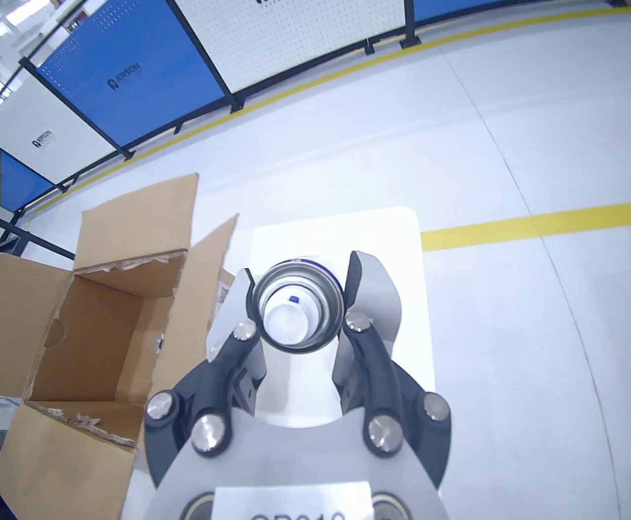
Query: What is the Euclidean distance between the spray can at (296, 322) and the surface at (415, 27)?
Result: 241.8 cm
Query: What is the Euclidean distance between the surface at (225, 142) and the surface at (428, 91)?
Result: 155.2 cm
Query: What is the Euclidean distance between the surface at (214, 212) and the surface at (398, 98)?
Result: 141.8 cm
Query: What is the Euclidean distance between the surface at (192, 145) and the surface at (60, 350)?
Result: 222.4 cm
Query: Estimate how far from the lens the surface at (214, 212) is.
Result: 158.9 cm
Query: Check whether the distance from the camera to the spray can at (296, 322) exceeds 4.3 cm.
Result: yes
